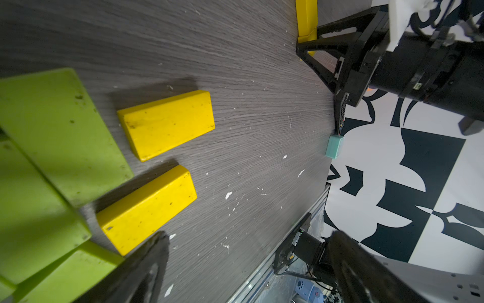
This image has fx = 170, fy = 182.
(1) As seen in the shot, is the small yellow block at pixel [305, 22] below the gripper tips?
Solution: no
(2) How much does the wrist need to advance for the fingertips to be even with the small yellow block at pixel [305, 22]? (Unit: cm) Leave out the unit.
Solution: 19.8
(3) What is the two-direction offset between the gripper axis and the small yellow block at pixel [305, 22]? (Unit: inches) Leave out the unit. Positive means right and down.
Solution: [3.0, -4.8]
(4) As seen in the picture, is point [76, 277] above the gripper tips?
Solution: no
